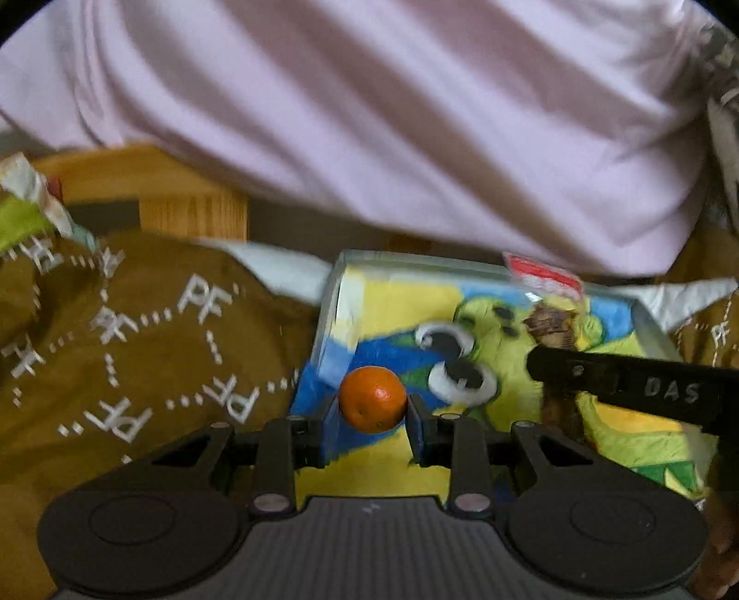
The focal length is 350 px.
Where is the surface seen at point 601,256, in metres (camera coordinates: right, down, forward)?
(0.270, -0.076, 0.336)

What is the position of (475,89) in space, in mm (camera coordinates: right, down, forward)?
(98, -221, 262)

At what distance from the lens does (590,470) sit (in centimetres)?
6.3

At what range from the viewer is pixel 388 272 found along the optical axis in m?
0.323

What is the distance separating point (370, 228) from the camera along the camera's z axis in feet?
1.077

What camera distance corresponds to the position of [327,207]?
0.927 ft

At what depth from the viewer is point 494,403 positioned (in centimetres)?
23.9

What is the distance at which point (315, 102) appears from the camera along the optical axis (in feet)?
0.789

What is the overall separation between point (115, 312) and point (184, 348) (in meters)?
0.058

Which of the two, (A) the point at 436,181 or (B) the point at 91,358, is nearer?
(B) the point at 91,358

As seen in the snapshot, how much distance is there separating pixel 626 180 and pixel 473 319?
305mm

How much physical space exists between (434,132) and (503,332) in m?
0.185

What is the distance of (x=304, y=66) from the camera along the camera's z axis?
0.724ft

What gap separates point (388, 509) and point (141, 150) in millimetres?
348

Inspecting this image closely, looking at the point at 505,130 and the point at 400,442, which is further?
the point at 505,130

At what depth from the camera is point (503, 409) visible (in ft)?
0.771

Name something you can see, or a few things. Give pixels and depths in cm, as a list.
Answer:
- cartoon-printed tray [651,325]: 28.9 cm
- small orange [373,399]: 13.8 cm
